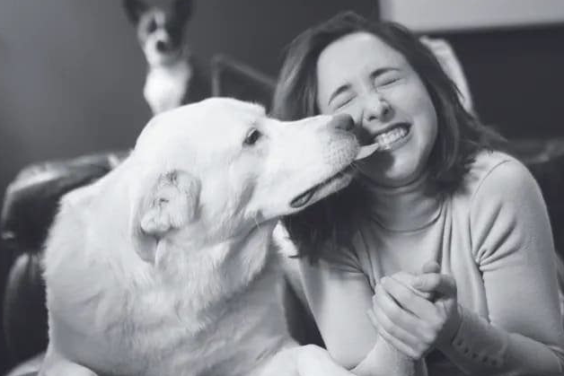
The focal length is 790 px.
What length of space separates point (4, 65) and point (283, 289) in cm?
231

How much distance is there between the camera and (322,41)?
119 centimetres

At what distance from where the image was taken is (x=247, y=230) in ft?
3.90

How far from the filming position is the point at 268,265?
1.27 meters

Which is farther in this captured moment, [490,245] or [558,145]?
[558,145]

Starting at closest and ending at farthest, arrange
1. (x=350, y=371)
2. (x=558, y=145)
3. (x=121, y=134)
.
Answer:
(x=350, y=371) < (x=558, y=145) < (x=121, y=134)

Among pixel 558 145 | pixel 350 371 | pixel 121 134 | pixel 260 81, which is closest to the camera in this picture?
pixel 350 371

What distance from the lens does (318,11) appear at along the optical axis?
3.34 m

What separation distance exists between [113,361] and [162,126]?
0.36 metres

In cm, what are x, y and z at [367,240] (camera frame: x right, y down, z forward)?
(13, 8, 122)

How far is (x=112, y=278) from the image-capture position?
1.17 metres

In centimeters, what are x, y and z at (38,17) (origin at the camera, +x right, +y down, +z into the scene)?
(-102, -71, 333)

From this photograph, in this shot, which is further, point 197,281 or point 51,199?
point 51,199

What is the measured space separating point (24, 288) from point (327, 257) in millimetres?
1122

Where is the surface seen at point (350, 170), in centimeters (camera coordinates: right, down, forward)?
(10, -2, 113)

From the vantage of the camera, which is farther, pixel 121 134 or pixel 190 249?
pixel 121 134

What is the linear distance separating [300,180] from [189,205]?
0.16 m

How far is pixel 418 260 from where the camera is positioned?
119 cm

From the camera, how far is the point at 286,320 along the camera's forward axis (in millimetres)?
1504

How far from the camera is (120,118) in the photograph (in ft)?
10.9

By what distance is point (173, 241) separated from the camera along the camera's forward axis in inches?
45.1

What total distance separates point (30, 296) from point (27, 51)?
160 cm

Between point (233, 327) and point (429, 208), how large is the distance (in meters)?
0.36
